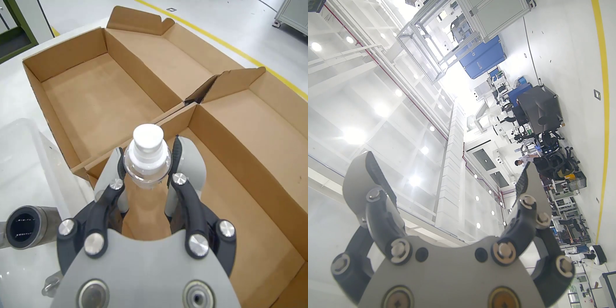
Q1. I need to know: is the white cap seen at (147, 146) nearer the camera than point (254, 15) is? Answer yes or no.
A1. yes

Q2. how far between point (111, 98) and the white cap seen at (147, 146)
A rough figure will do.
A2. It's about 11 in.

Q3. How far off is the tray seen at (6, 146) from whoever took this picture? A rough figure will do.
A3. That's 8 in.

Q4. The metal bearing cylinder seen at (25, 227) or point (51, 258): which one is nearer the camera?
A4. The nearer one is the metal bearing cylinder seen at (25, 227).

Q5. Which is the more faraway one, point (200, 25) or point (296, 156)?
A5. I'd go with point (200, 25).

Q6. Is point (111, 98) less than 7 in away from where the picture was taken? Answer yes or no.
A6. no

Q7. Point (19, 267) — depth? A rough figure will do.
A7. Looks like 8 in.

